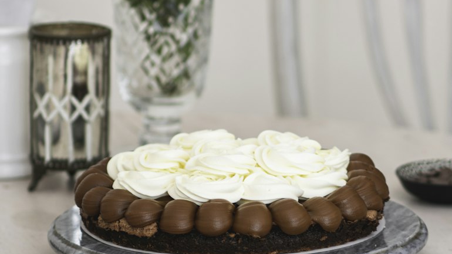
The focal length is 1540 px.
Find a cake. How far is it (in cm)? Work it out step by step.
Pixel: (233, 196)
Edges: (75, 198), (386, 193)
Apparent size = √((386 - 75)² + (198 - 193)²) = 311 px
Physical size ≈ 25.1 cm
Distance = focal length · physical size / apparent size = 1540 · 25.1 / 311 = 124.3 cm
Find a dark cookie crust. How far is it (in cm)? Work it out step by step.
Pixel: (237, 239)
Edges: (94, 233), (374, 228)
Apparent size = √((374 - 94)² + (233 - 228)²) = 280 px
Physical size ≈ 22.2 cm
Distance = focal length · physical size / apparent size = 1540 · 22.2 / 280 = 122.1 cm
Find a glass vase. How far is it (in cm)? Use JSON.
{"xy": [162, 36], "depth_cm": 163.4}
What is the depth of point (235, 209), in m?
1.222
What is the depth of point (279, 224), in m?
1.213
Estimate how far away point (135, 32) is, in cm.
164.1
